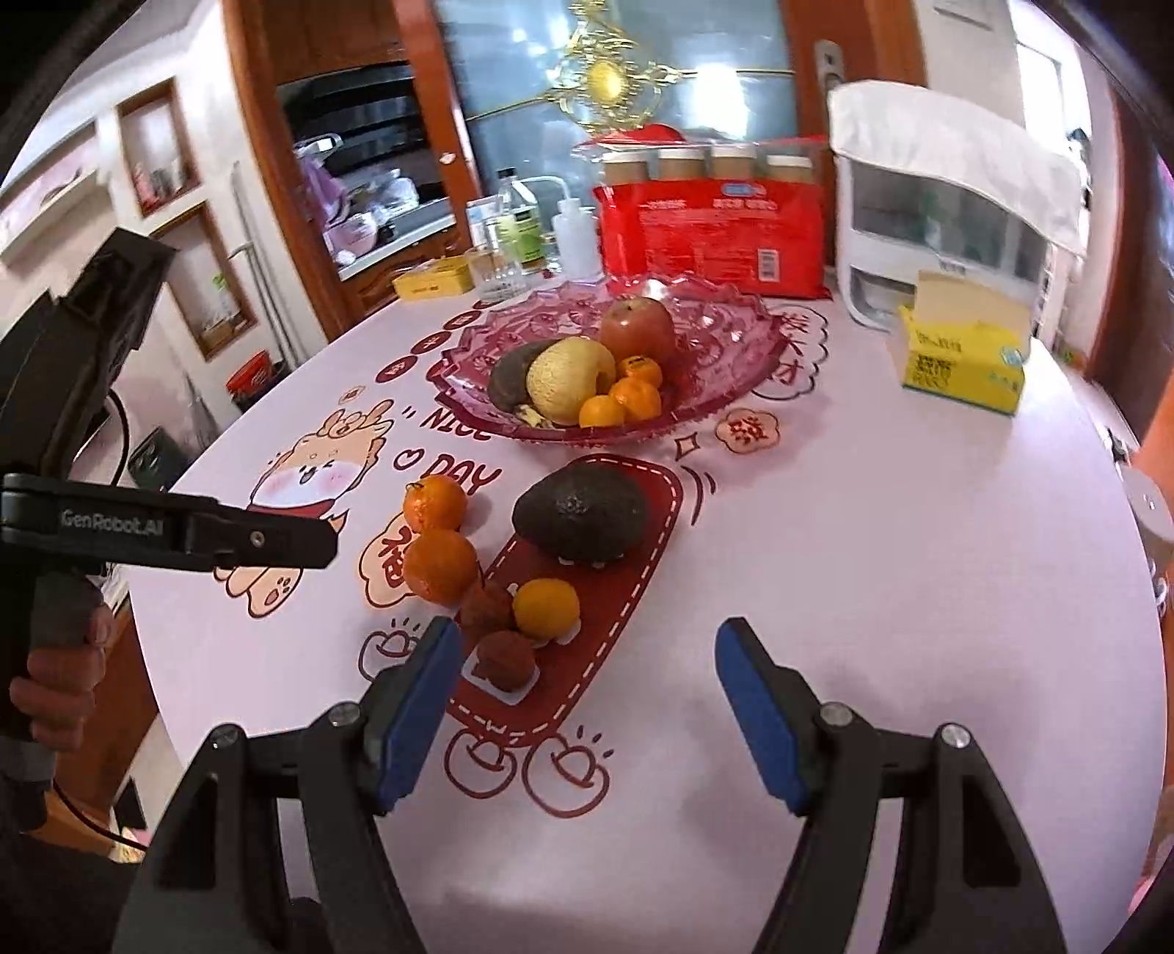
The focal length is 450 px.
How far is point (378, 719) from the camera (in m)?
0.07
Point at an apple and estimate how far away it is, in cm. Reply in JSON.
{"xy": [637, 326], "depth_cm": 35.2}
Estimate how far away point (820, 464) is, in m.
0.29
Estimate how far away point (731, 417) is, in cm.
33.7
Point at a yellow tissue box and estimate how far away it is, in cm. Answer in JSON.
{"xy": [446, 276], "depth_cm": 68.2}
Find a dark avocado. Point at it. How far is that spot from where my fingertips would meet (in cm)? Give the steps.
Where the fingertips would meet: at (592, 629), depth ≈ 12.9 cm
Dark avocado: at (588, 511), depth ≈ 23.0 cm
Ahead = object depth - fingertip depth = 23.0 - 12.9 = 10.1 cm
Right of the fingertips ≈ -0.1 cm
Down from the fingertips ≈ -3.3 cm
Straight-line distance = √(ahead² + right² + down²) = √(10.1² + (-0.1)² + (-3.3)²) = 10.6 cm
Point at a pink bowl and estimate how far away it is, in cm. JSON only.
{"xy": [731, 343], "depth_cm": 34.6}
